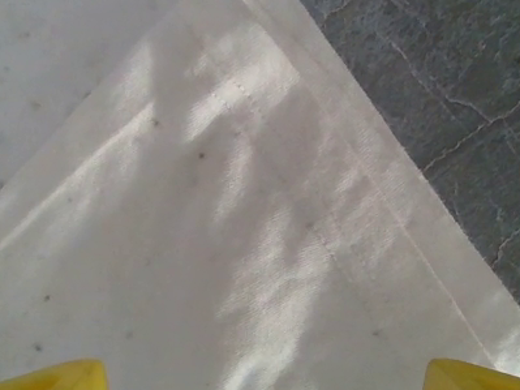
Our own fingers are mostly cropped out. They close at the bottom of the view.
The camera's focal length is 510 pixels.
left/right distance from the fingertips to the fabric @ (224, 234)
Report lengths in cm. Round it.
left by 1cm
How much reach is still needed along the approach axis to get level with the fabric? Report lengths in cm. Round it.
approx. 5cm
